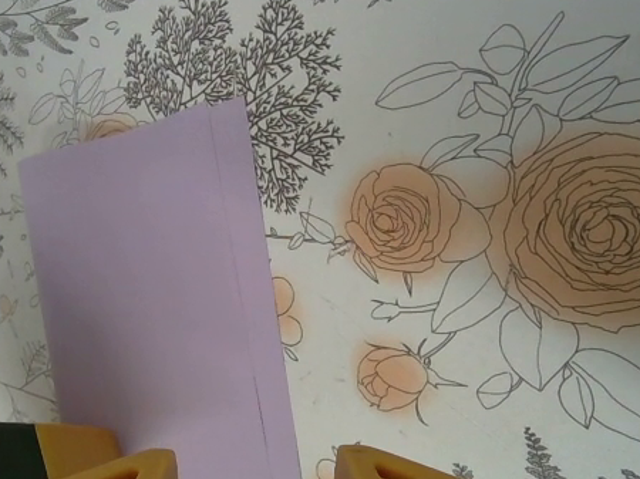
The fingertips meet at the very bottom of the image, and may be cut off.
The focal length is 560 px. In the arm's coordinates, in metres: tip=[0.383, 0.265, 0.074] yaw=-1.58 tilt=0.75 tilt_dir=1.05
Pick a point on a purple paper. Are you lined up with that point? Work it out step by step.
Purple paper: at (145, 223)
Going straight down, the gripper lands at: (404, 389)
Error right in the picture ≈ -0.091 m
Error up in the picture ≈ 0.039 m
Picture right, in the arm's axes = (cos(yaw), sin(yaw)) = (cos(-1.58), sin(-1.58)) = (-0.009, -1.000)
Picture up, in the arm's axes = (-sin(yaw), cos(yaw)) = (1.000, -0.009)
Move = error right × picture right + error up × picture up = -0.091 × (-0.009, -1.000) + 0.039 × (1.000, -0.009) = (0.040, 0.091) m
Target = tip + move = (0.383, 0.265) + (0.040, 0.091) = (0.423, 0.356) m
Length of the move = √(0.040² + 0.091²) = 0.099 m
Lined up (within 0.02 m)? 0.099 ≥ 0.02, so no
